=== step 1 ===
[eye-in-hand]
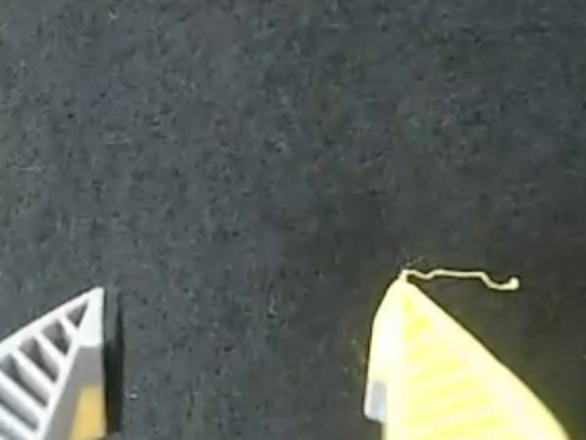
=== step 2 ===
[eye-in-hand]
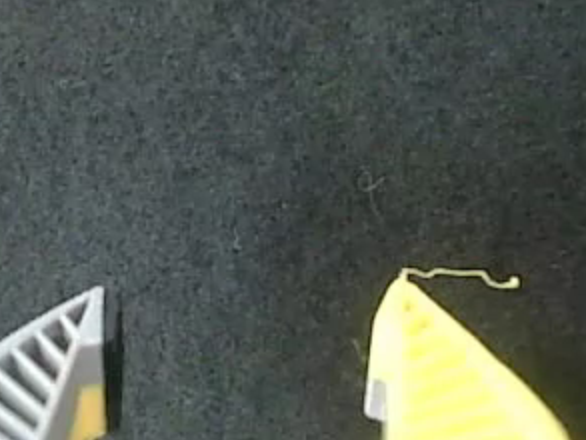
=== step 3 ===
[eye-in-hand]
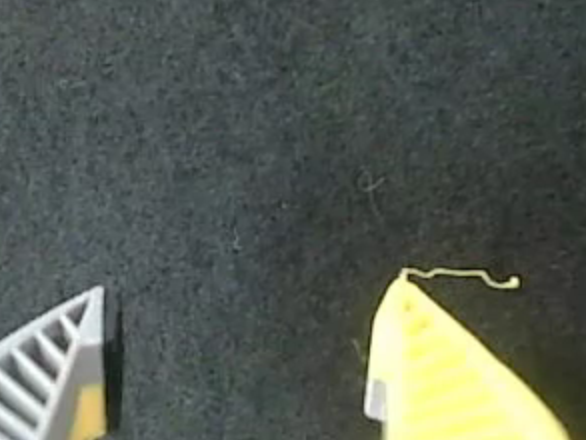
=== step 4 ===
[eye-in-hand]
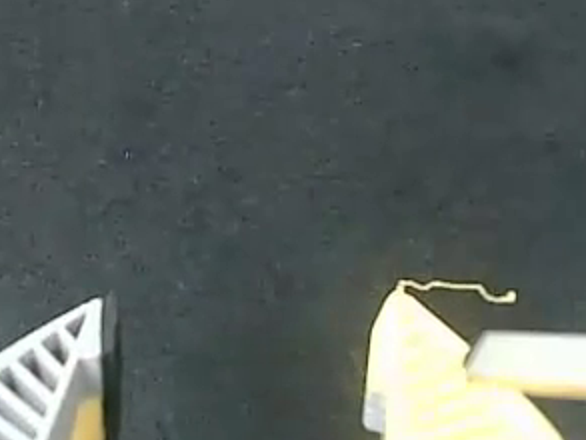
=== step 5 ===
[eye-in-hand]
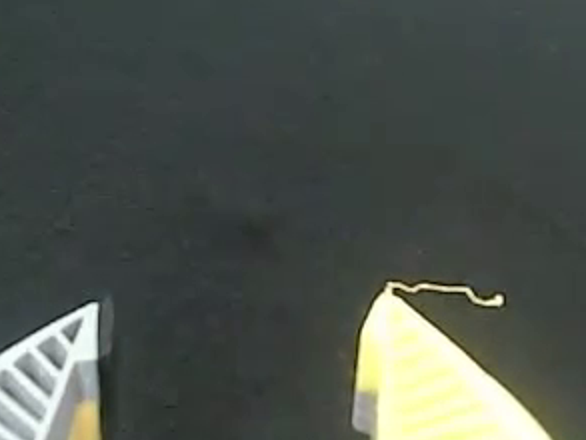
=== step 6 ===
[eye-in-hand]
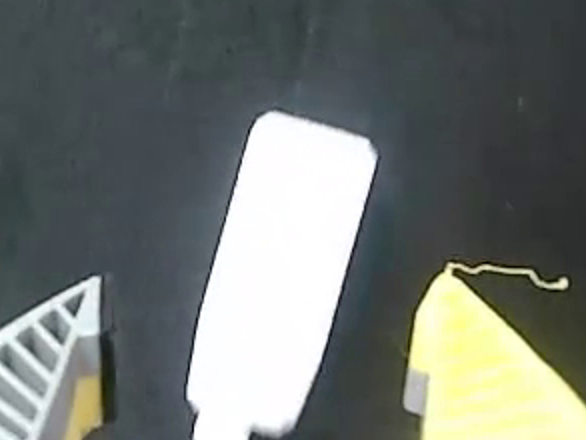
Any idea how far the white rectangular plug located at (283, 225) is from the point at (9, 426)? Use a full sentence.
The Euclidean distance from the white rectangular plug located at (283, 225) to the point at (9, 426) measures 0.067 metres.
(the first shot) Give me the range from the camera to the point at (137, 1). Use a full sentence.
The camera sees the point at (137, 1) at a depth of 0.197 metres.
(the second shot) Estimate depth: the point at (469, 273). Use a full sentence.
Judging by eye, the point at (469, 273) is 0.154 metres from the camera.
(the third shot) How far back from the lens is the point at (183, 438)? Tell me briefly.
The point at (183, 438) is at a depth of 0.162 metres.
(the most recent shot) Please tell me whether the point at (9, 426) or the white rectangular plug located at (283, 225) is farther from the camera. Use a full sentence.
Seen from the camera, of the point at (9, 426) and the white rectangular plug located at (283, 225) the further one is the white rectangular plug located at (283, 225).
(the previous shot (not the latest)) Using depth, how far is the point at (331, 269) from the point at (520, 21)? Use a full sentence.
The estimated distance from the point at (520, 21) to the point at (331, 269) is 0.182 metres.
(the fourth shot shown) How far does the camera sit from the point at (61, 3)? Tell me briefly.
The point at (61, 3) sits 0.272 metres from the camera.
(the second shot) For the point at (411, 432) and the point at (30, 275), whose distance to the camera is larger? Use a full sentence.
Of the point at (411, 432) and the point at (30, 275), the more remote from the camera is the point at (30, 275).
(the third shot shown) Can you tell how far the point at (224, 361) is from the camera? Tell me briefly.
The depth at the point at (224, 361) is 0.163 metres.
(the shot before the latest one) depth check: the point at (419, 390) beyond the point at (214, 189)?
no
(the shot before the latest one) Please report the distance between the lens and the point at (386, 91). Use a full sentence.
Measured from the camera, the point at (386, 91) is 0.357 metres away.
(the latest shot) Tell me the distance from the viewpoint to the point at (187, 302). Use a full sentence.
Relative to the camera, the point at (187, 302) sits at a depth of 0.179 metres.
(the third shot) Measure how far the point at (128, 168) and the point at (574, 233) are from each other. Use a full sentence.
The straight-line distance between the point at (128, 168) and the point at (574, 233) is 0.079 metres.
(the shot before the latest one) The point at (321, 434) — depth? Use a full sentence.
Measured from the camera, the point at (321, 434) is 0.257 metres away.
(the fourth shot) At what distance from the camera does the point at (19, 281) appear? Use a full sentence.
The z-distance from the camera to the point at (19, 281) is 0.221 metres.
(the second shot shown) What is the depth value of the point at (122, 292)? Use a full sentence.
Along the camera's viewing axis, the point at (122, 292) is 0.170 metres out.
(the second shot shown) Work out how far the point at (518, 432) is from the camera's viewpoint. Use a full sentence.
Looking through the camera, the point at (518, 432) is about 0.109 metres away.
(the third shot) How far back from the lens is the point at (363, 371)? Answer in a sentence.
The distance from the camera to the point at (363, 371) comes out to 0.156 metres.
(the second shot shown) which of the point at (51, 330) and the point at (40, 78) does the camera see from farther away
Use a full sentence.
In terms of distance to the camera, between the point at (51, 330) and the point at (40, 78) the larger belongs to the point at (40, 78).
